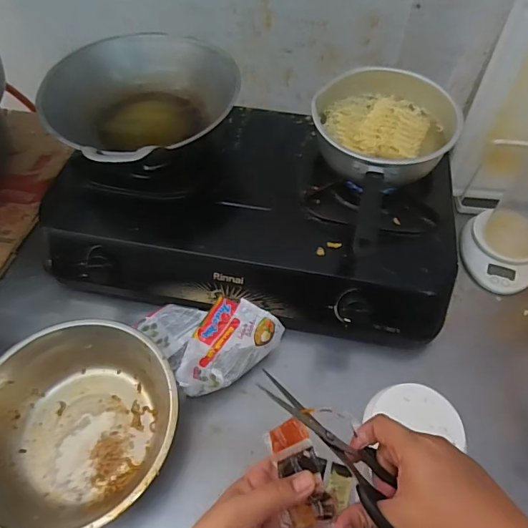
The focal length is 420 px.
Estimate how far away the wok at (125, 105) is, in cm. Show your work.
Edge pixels: (43, 125), (235, 63)
True size ≈ 29.1 cm
Apparent size = √((235 - 43)² + (125 - 63)²) = 202 px
Depth = focal length × true size / apparent size = 420 × 29.1 / 202 = 60.5 cm
